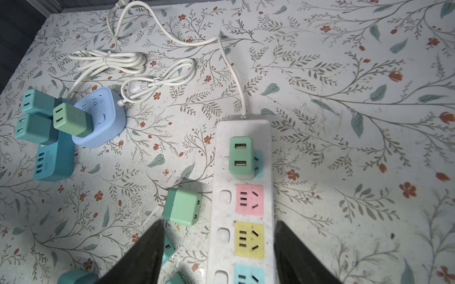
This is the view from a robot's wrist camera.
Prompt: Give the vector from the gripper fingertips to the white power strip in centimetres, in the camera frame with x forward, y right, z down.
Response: (9.6, 2.3, 6.2)

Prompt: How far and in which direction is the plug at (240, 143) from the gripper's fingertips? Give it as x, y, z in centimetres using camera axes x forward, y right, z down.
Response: (8.2, 2.5, -4.5)

